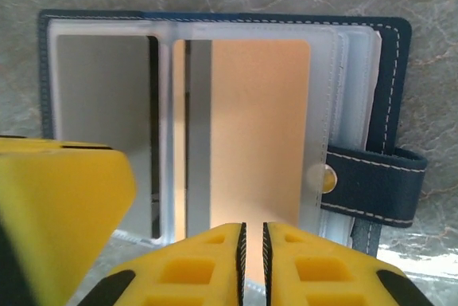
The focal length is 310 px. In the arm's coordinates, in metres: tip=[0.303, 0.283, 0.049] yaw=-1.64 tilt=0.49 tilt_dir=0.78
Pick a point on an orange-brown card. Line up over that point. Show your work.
Orange-brown card: pixel (258, 122)
Where the gripper would land: (269, 218)
Error right in the image ≈ -0.004 m
Error up in the image ≈ 0.033 m
Image right, in the arm's axes = (cos(yaw), sin(yaw)) = (cos(-1.64), sin(-1.64)) = (-0.069, -0.998)
Image up, in the arm's axes = (-sin(yaw), cos(yaw)) = (0.998, -0.069)
Move = error right * image right + error up * image up = -0.004 * (-0.069, -0.998) + 0.033 * (0.998, -0.069) = (0.033, 0.002) m
Goal = tip + move = (0.303, 0.283) + (0.033, 0.002) = (0.336, 0.285) m
Length of the move = sqrt(0.033^2 + 0.002^2) = 0.033 m
Lined up before moving (within 0.02 m)? 0.033 >= 0.02, so no
